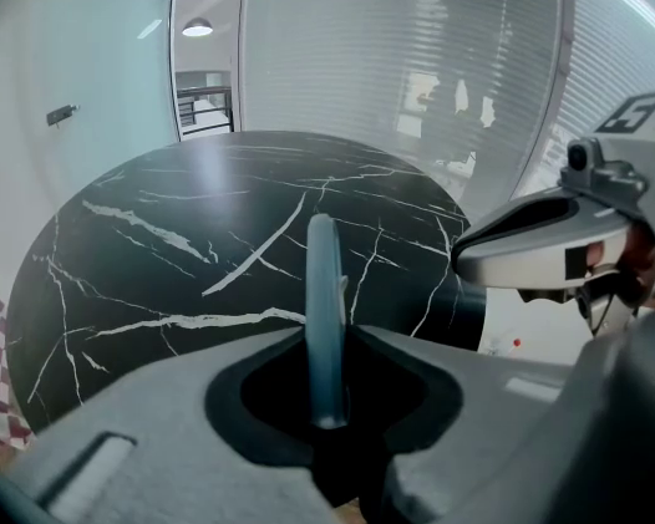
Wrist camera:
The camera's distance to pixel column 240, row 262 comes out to 15.4 cm.
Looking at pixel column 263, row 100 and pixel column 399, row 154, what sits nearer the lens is pixel column 399, row 154.
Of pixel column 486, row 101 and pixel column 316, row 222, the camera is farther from pixel column 486, row 101.
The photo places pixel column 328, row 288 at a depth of 9.6 cm.
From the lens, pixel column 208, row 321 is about 11.6 cm away.
